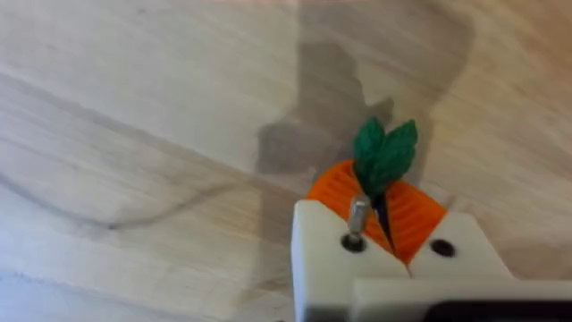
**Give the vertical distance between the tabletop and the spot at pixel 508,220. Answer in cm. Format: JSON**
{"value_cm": 0.0}

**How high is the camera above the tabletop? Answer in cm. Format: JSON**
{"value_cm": 17.3}

